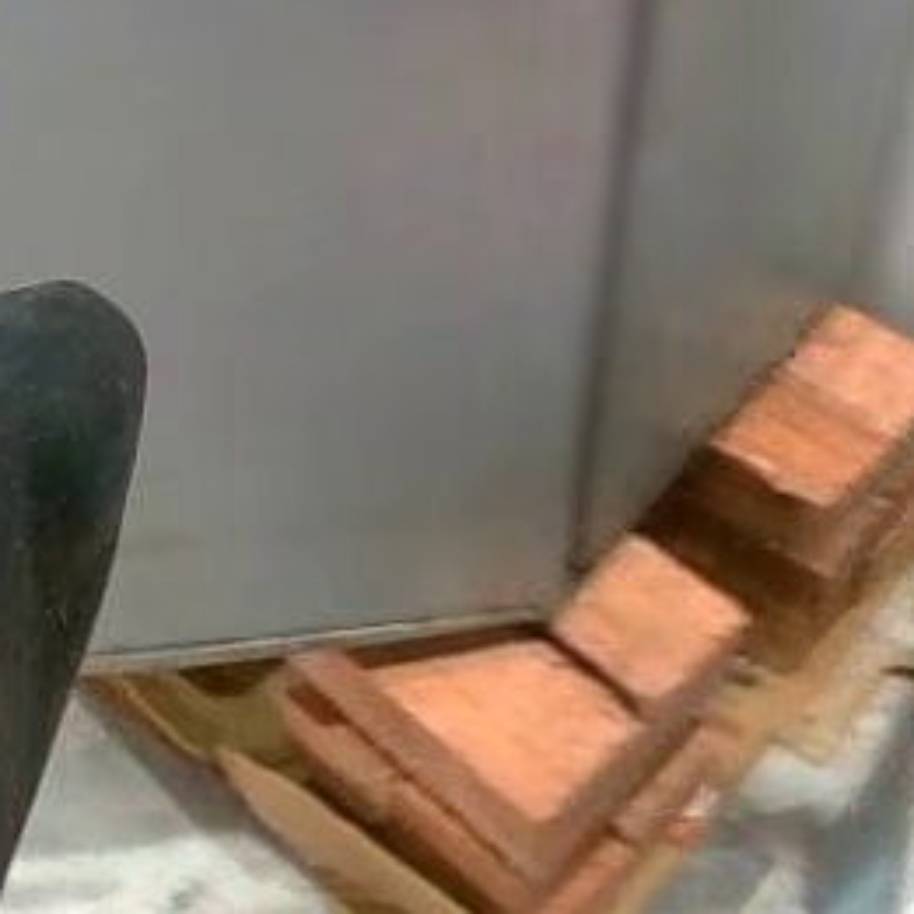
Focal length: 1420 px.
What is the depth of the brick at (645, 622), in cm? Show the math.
Physical size ≈ 9.4 cm
Edge pixels: (588, 576), (716, 681)
Size in pixels = √((716 - 588)² + (681 - 576)²) = 166 px
Distance from the camera = focal length × physical size / size in pixels = 1420 × 9.4 / 166 = 80.4 cm
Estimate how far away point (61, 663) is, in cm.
8.8
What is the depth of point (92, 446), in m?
0.088
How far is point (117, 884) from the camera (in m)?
0.890
